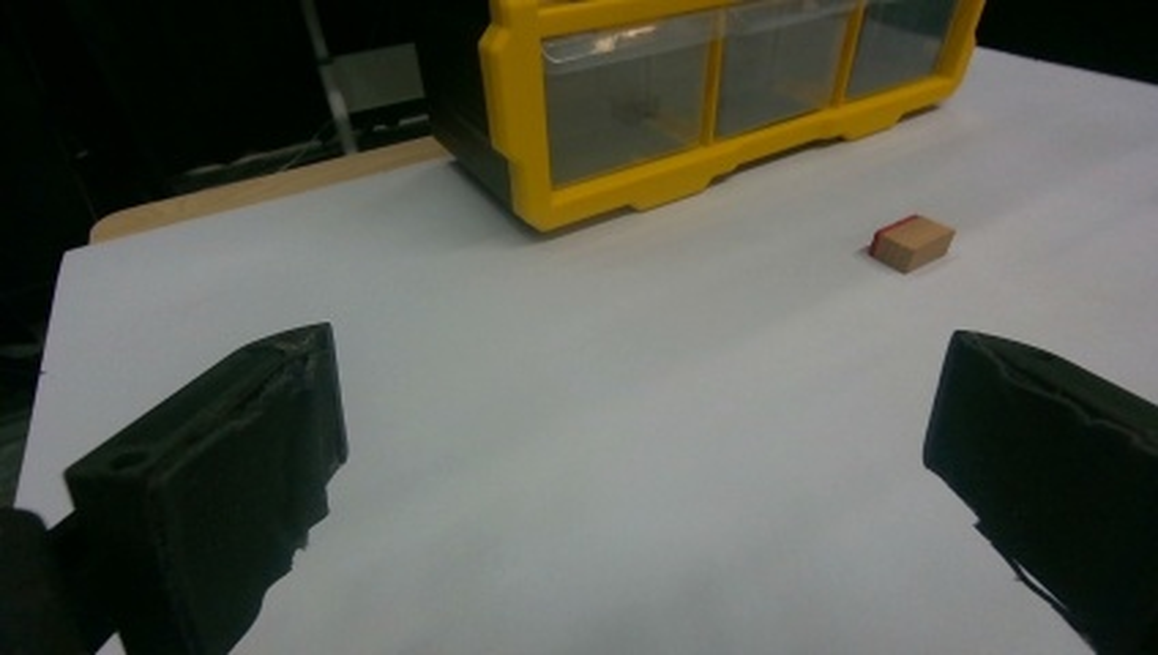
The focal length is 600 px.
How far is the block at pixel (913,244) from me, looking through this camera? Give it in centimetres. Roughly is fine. About 30 centimetres.
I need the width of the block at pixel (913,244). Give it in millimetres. About 36 millimetres.
